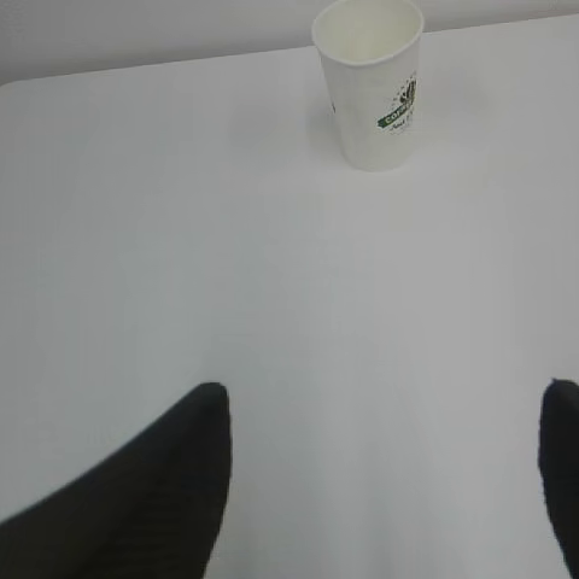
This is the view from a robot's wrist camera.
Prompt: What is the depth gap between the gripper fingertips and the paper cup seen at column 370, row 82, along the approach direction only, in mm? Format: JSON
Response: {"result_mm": 338}

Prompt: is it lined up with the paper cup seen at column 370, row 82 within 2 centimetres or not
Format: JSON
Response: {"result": false}

